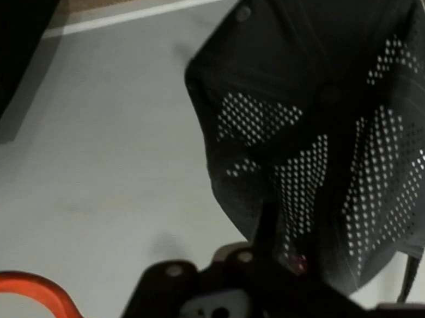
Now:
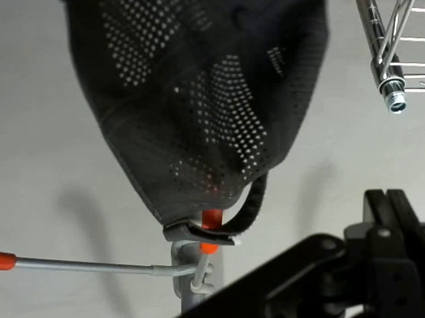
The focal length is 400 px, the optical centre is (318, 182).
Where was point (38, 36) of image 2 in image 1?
[135, 94]
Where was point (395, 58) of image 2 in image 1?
out of view
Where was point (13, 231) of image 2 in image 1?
[113, 278]
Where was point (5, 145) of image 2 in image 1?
[107, 196]
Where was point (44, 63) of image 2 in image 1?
[140, 118]
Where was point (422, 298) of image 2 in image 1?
on the gripper
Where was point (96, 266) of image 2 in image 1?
out of view
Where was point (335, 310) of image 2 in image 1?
on the gripper
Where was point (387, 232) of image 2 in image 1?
on the gripper
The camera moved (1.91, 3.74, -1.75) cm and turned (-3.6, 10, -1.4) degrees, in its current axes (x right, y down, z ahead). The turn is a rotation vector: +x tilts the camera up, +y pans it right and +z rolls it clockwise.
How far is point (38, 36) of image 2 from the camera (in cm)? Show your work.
In image 1: (135, 94)
Lens distortion: small
Corrected for the turn = (135, 94) rotated by (3.6, -10, 1.4) degrees = (41, 50)
Disparity in y = 50 - 36 = 14 px
Pixels from centre = 50 - 182 = -132 px
Depth = (focal length * move down - pixels from centre * move ahead) / disparity = (400 * 3.74 - (-132) * (-1.75)) / 14 = (1496 - 231) / 14 = 1265 / 14 = 90.4 cm
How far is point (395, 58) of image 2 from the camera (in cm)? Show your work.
In image 1: out of view, so can't triangulate
Depth by eye ~ 38.9 cm
